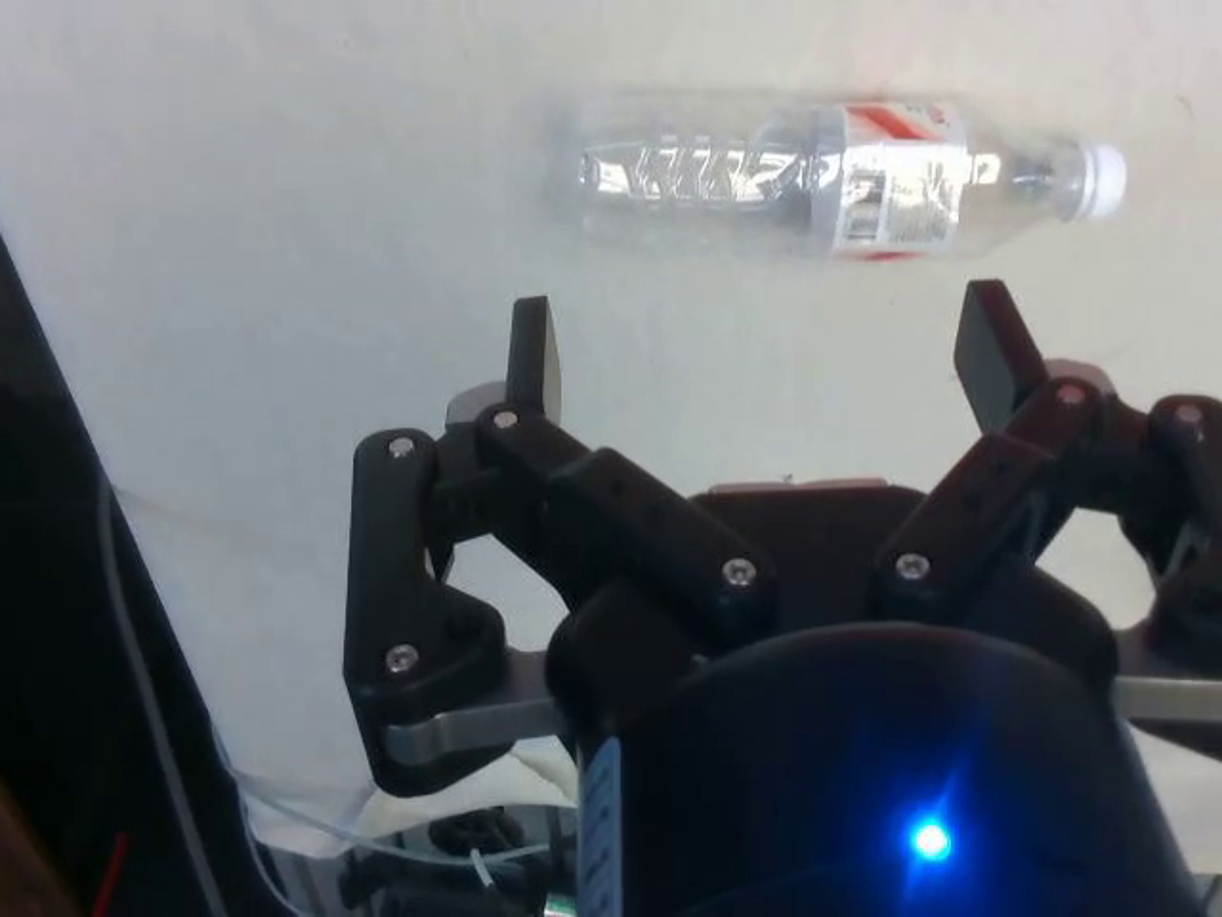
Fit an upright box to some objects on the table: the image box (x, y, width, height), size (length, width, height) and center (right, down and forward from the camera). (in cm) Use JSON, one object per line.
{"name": "clear plastic bottle", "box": [561, 94, 566, 166], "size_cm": [22.8, 8.4, 6.7], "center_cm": [9.6, -11.0, 49.8]}

